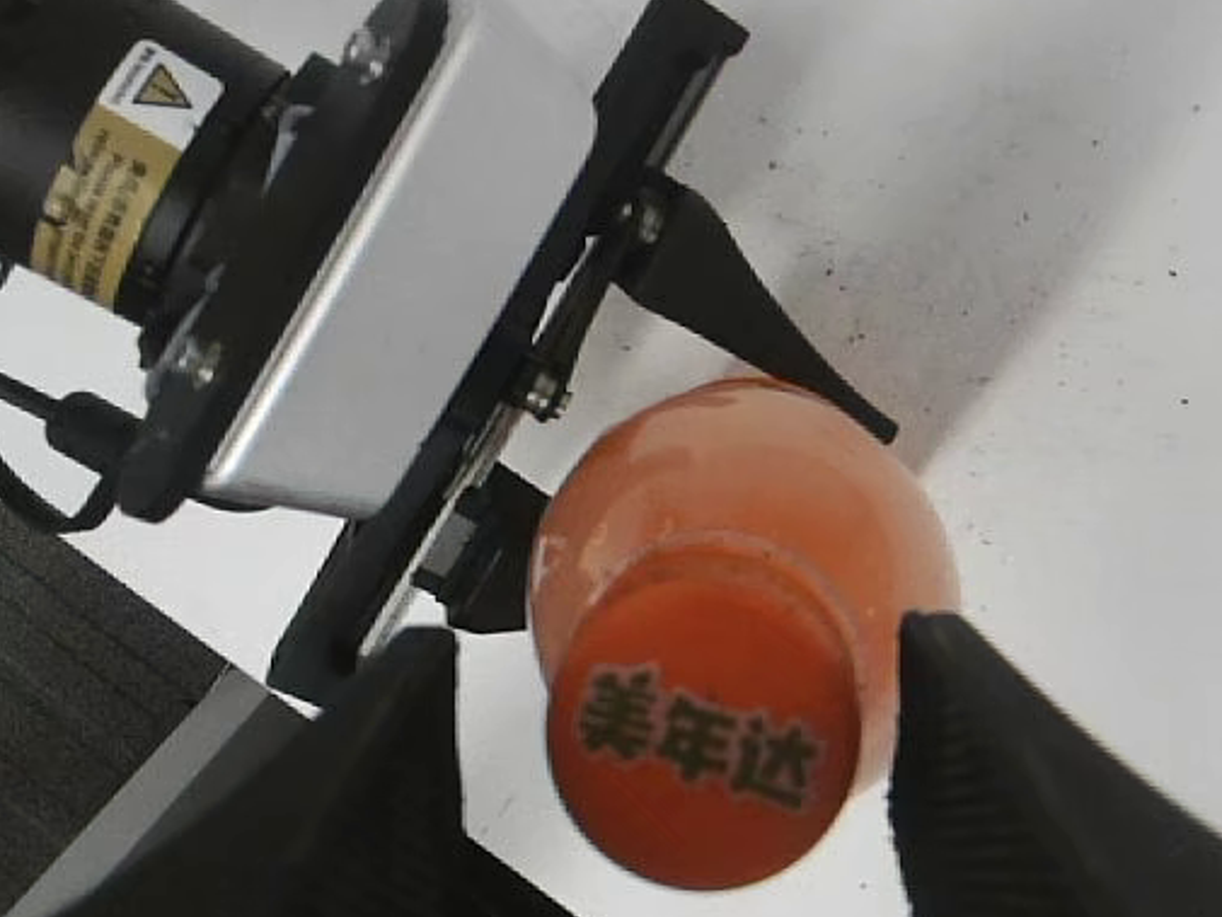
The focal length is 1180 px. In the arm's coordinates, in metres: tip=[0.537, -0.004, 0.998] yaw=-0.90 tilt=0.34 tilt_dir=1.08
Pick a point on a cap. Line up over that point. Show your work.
Cap: pixel (702, 739)
Spot straight below the gripper: (678, 711)
Error right in the picture: about 0.003 m
Error up in the picture: about 0.003 m
Picture right, in the arm's axes = (cos(yaw), sin(yaw)) = (cos(-0.90), sin(-0.90)) = (0.622, -0.783)
Picture up, in the arm's axes = (-sin(yaw), cos(yaw)) = (0.783, 0.622)
Move = error right * picture right + error up * picture up = 0.003 * (0.622, -0.783) + 0.003 * (0.783, 0.622) = (0.004, 0.000) m
Goal = tip + move = (0.537, -0.004) + (0.004, 0.000) = (0.541, -0.004) m
Length of the move = sqrt(0.004^2 + 0.000^2) = 0.004 m
Lined up to begin with (within 0.02 m)? 0.004 < 0.02, so yes
